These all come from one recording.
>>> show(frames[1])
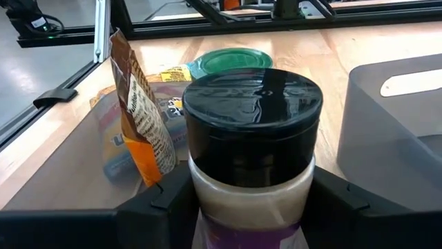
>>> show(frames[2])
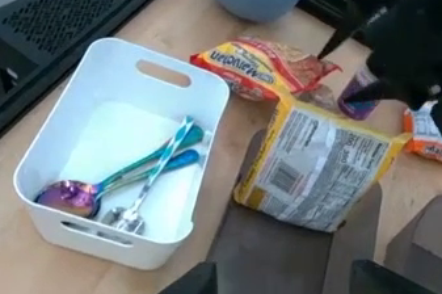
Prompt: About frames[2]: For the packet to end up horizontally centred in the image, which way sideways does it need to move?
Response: left

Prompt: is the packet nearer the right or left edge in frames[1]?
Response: left

